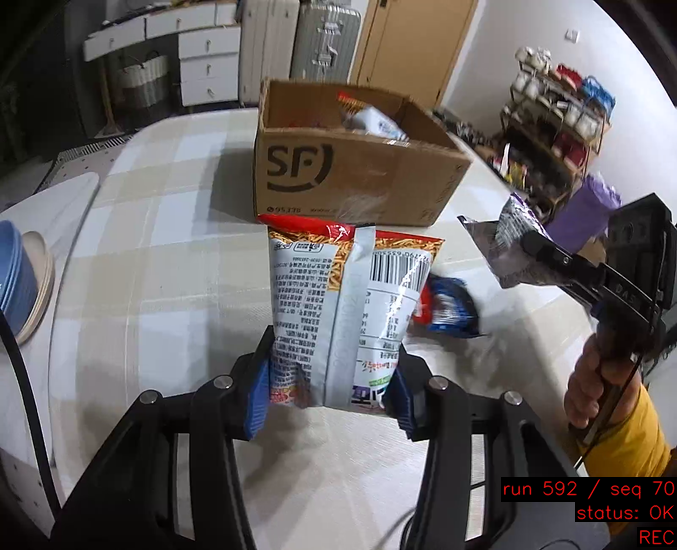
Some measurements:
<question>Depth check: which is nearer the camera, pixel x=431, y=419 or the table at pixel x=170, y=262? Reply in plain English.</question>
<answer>Going with pixel x=431, y=419.</answer>
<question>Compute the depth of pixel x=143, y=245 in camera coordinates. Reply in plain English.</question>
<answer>It's 0.254 metres away.</answer>
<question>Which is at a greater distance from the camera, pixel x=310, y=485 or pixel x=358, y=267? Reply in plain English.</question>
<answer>It would be pixel x=310, y=485.</answer>
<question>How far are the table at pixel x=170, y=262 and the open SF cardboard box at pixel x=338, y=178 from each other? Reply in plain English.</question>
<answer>About 0.203 metres.</answer>
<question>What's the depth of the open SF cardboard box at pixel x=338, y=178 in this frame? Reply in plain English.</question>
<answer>About 0.242 metres.</answer>
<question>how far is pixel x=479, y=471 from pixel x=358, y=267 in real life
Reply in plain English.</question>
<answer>~0.268 metres</answer>
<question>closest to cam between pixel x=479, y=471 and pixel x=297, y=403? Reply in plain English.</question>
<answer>pixel x=297, y=403</answer>
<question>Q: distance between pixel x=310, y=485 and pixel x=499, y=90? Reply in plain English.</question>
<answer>Looks like 3.058 metres.</answer>
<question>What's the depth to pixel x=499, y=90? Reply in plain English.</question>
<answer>Approximately 1.740 metres.</answer>
